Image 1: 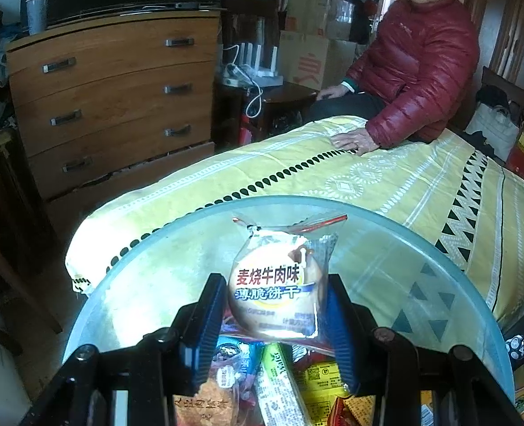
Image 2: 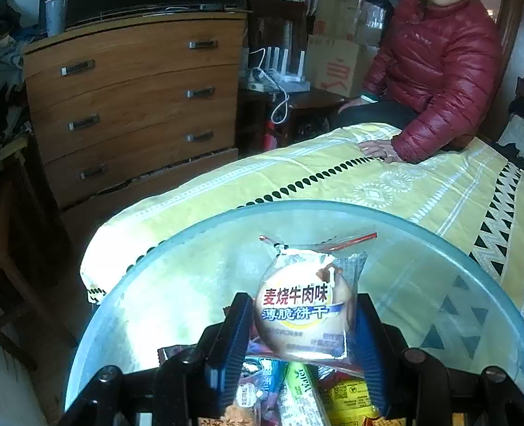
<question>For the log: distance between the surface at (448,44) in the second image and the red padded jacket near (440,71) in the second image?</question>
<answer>8.2 cm</answer>
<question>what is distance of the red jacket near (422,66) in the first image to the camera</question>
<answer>57.9 cm</answer>
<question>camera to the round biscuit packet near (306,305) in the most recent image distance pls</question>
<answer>10.3 cm</answer>
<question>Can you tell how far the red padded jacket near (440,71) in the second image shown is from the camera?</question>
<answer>57.2 cm</answer>
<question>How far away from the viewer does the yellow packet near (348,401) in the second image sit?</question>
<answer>18.5 cm</answer>
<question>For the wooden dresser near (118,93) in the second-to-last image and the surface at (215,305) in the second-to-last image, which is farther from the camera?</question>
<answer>the wooden dresser near (118,93) in the second-to-last image</answer>
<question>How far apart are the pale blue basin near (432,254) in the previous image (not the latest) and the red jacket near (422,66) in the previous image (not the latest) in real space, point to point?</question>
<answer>63.7 cm</answer>
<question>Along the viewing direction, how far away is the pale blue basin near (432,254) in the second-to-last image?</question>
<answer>21.5 cm</answer>
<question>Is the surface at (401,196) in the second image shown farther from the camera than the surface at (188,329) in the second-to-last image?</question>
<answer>yes</answer>
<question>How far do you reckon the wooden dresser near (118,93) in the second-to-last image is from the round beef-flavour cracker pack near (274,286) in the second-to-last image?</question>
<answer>87.8 cm</answer>
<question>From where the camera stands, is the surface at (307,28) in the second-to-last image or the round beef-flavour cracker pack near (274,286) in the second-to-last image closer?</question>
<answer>the round beef-flavour cracker pack near (274,286) in the second-to-last image</answer>
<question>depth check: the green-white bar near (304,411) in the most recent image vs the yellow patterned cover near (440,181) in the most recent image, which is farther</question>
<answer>the yellow patterned cover</answer>
